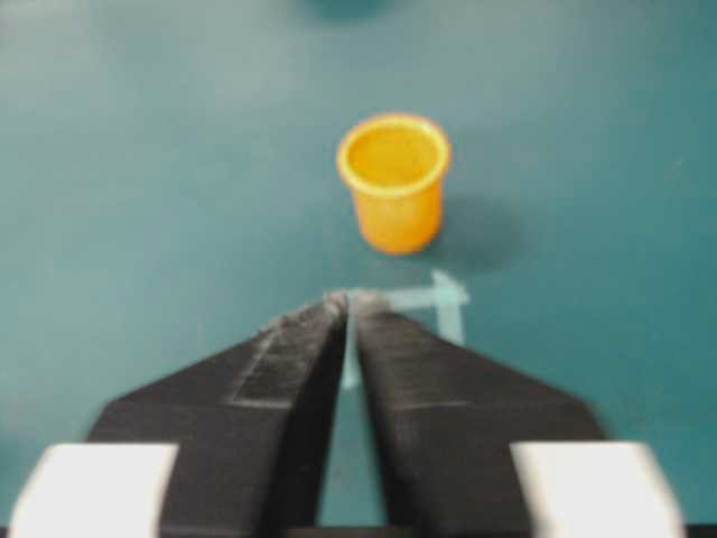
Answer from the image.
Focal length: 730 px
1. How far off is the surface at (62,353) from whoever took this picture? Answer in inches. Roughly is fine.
About 16 inches
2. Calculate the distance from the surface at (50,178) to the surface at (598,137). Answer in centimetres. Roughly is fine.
About 36 centimetres
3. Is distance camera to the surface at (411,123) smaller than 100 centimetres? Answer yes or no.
Yes
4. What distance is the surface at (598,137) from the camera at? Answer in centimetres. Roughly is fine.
About 46 centimetres
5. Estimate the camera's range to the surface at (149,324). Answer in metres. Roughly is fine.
About 0.40 metres
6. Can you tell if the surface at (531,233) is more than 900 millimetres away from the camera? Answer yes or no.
No
